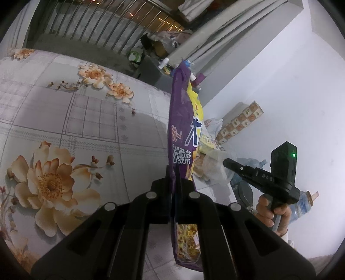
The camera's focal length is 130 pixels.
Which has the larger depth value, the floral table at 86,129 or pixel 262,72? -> pixel 262,72
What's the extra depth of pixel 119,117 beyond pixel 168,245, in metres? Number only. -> 0.101
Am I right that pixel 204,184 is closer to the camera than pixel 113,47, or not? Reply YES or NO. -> YES
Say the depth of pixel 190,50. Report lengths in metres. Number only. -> 1.126
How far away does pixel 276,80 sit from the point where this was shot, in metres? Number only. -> 1.237
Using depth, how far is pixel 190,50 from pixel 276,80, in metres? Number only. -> 1.223
